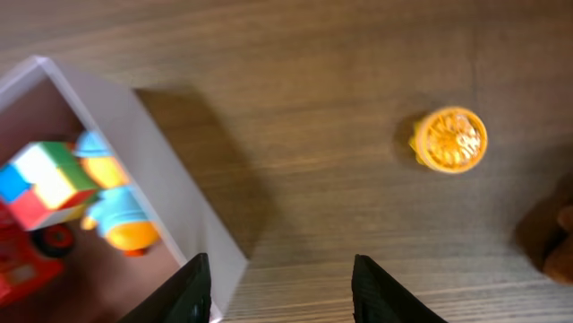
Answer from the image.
Question: Turn this picture upside down. Is the brown plush toy at (x=558, y=267) then on the left or right of the red car at (x=32, y=249)?
Answer: Left

Question: Is the brown plush toy at (x=558, y=267) the wrong answer to 'which is more to the right in this image, the brown plush toy at (x=558, y=267) or the red car at (x=32, y=249)?'
Answer: No

